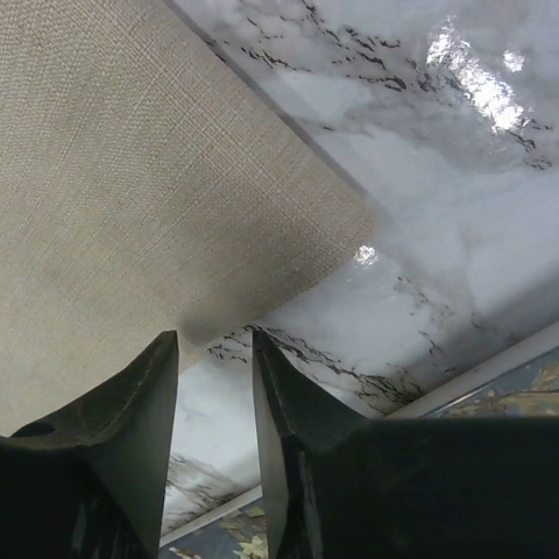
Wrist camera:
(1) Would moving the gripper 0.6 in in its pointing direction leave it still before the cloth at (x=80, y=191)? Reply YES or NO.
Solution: YES.
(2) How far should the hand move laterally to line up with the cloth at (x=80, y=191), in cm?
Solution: 4.0 cm left.
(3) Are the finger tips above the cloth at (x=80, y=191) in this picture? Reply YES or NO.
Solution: NO.
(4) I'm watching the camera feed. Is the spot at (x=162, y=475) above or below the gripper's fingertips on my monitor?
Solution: Below.
